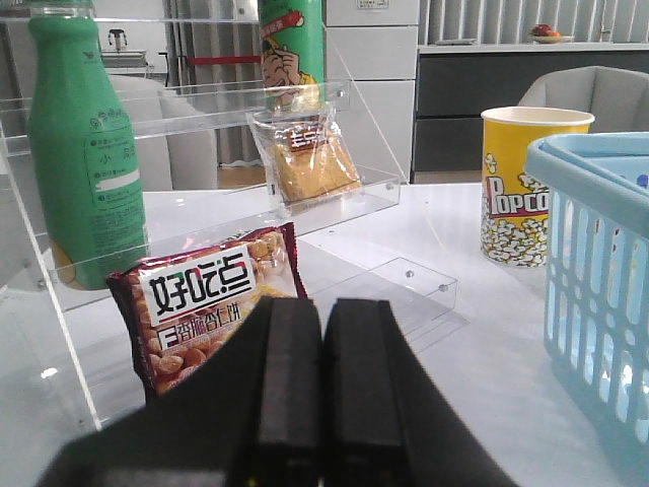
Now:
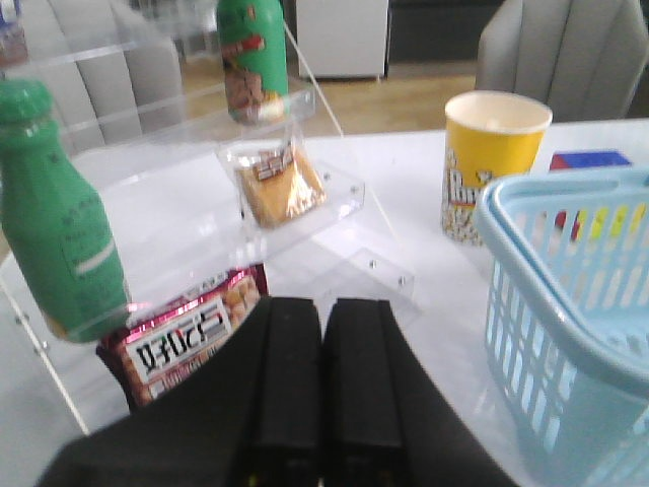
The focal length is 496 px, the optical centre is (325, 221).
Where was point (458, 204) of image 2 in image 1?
[501, 217]
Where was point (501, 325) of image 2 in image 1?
[564, 300]
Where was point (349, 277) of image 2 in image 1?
[383, 289]
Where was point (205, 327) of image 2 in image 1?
[227, 274]
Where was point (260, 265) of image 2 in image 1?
[290, 224]
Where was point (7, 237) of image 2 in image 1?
[31, 141]
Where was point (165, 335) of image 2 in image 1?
[183, 272]
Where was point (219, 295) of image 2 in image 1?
[245, 244]
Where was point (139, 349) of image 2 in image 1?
[153, 281]
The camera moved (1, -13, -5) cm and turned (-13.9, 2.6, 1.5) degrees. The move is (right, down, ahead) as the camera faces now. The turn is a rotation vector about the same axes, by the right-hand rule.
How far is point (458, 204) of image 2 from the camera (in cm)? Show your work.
Same point in image 1: (501, 217)
Lens distortion: small
Corrected for the turn = (501, 217) rotated by (13.9, -2.6, -1.5) degrees = (480, 91)
Shift in y = 91 - 204 = -113 px
Pixels from centre = 91 - 221 = -130 px
Depth = (focal length * move down - pixels from centre * move ahead) / shift = (496 * (-13) - (-130) * (-5)) / (-113) = (-6448 - 650) / (-113) = -7098 / (-113) = 62.8 cm
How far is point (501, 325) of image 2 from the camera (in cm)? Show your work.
Same point in image 1: (564, 300)
Lens distortion: small
Corrected for the turn = (564, 300) rotated by (13.9, -2.6, -1.5) degrees = (536, 173)
Shift in y = 173 - 325 = -152 px
Pixels from centre = 173 - 221 = -48 px
Depth = (focal length * move down - pixels from centre * move ahead) / shift = (496 * (-13) - (-48) * (-5)) / (-152) = (-6448 - 240) / (-152) = -6688 / (-152) = 44.0 cm
